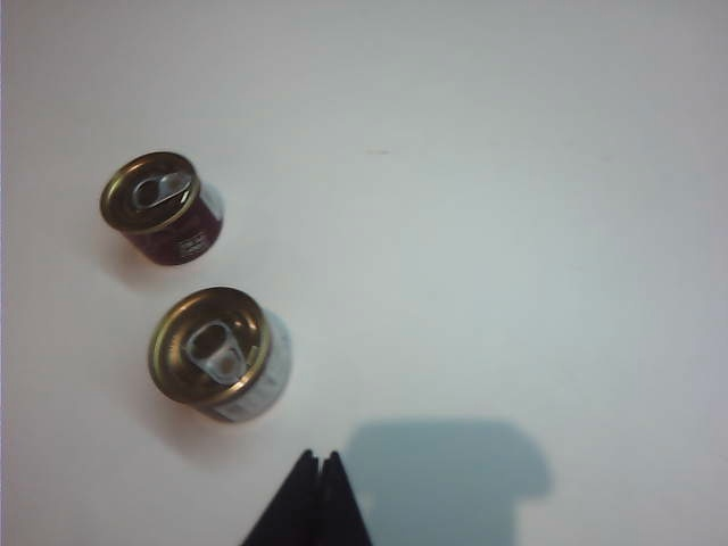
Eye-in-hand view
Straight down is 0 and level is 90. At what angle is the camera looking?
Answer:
approximately 31°
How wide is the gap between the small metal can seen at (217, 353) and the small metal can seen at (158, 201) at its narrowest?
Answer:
approximately 48 mm
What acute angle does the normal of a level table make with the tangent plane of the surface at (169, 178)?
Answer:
approximately 90°
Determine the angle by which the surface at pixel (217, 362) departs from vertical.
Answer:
approximately 86°
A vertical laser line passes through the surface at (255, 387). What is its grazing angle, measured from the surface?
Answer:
approximately 0°
